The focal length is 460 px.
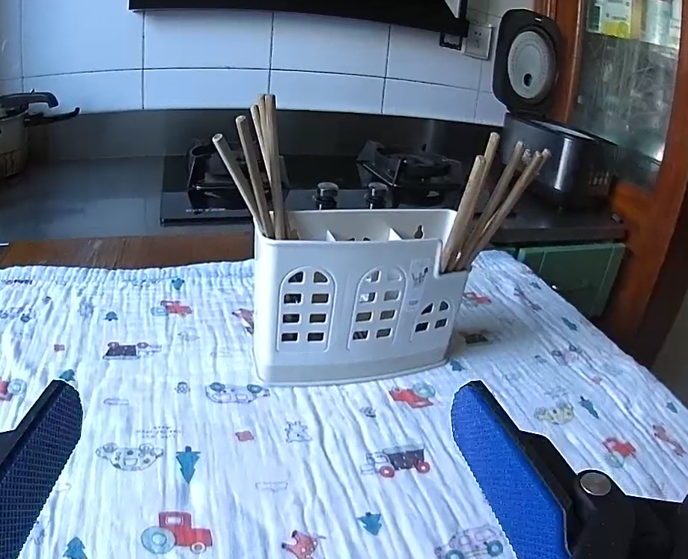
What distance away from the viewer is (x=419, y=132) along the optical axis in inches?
51.07

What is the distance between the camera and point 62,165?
0.95 metres

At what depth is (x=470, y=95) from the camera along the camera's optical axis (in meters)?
1.32

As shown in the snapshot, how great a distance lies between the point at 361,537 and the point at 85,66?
1155mm

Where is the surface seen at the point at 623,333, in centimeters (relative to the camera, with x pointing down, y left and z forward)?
(15.6, -78.7, 111.0)

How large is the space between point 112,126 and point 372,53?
2.360 feet

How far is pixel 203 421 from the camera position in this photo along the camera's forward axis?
0.35m

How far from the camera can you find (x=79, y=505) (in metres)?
0.25

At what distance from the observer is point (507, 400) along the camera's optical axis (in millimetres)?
413

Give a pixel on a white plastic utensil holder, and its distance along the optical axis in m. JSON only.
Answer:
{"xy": [355, 295], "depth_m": 0.375}

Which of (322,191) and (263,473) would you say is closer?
(263,473)

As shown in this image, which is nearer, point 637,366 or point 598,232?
point 637,366

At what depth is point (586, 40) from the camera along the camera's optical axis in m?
1.14

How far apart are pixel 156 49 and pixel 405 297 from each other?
0.96 metres

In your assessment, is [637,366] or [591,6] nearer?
[637,366]

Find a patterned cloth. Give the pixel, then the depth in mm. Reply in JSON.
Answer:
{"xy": [186, 482], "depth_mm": 293}

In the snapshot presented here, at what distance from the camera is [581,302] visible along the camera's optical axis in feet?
3.50

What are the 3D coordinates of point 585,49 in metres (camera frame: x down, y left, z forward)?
(-0.676, -0.776, 1.153)

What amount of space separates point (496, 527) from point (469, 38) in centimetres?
130.8
